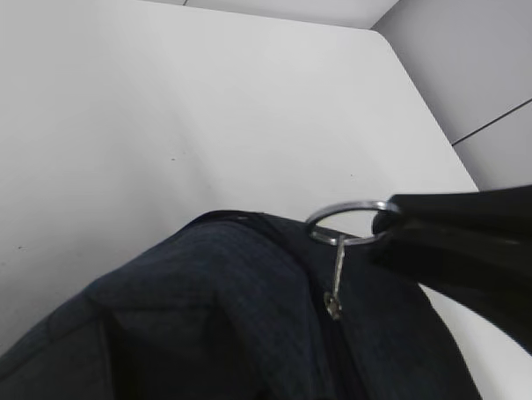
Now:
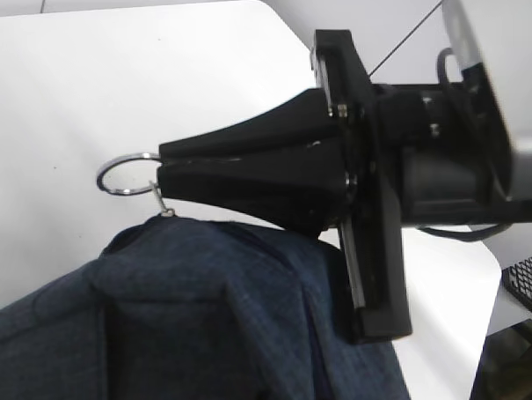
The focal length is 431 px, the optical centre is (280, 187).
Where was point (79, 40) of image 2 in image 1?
[211, 37]
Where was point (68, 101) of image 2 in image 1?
[191, 94]
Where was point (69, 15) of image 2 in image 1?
[206, 11]
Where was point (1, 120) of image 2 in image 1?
[130, 99]
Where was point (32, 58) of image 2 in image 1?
[167, 46]
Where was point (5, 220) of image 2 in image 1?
[116, 200]
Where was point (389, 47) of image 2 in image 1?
[508, 105]
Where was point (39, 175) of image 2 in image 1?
[154, 162]
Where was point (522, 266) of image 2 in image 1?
out of view
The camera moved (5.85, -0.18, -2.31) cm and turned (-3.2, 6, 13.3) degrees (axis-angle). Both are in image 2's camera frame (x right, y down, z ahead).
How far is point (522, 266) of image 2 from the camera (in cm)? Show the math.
Same point in image 1: out of view, so can't triangulate
Estimated depth ≈ 99.9 cm
